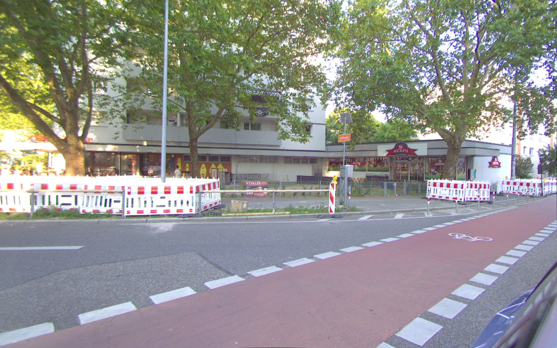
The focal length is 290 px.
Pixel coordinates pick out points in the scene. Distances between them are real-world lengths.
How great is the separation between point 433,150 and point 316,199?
1555cm

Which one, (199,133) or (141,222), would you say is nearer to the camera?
(141,222)

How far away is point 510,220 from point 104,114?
25.2 metres

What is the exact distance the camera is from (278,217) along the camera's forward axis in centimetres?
964

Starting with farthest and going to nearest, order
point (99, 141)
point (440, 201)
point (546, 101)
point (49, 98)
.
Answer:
point (99, 141) > point (546, 101) > point (49, 98) > point (440, 201)

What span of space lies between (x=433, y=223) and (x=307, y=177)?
19051mm

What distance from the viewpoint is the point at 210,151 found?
26936mm

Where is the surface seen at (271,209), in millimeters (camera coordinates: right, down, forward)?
(-119, 1384, 10673)

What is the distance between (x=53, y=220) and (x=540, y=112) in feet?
98.3

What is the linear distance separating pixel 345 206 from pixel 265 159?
19.9 m

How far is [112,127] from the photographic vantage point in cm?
2619

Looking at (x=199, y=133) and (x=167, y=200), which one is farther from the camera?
(x=199, y=133)

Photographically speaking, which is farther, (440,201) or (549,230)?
(440,201)

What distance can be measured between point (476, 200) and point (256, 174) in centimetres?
1906

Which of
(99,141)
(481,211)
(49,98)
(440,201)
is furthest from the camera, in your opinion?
(99,141)

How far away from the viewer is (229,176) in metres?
24.7

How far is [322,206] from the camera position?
10893 millimetres

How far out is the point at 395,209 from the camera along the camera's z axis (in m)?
11.5

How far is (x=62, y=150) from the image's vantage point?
50.0ft

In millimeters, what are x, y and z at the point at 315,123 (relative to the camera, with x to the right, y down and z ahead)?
(4583, -5091, 32122)

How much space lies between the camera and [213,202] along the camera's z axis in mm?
10764

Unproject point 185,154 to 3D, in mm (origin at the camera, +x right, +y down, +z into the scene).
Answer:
(-8783, -1573, 28340)

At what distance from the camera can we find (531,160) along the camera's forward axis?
41618 millimetres
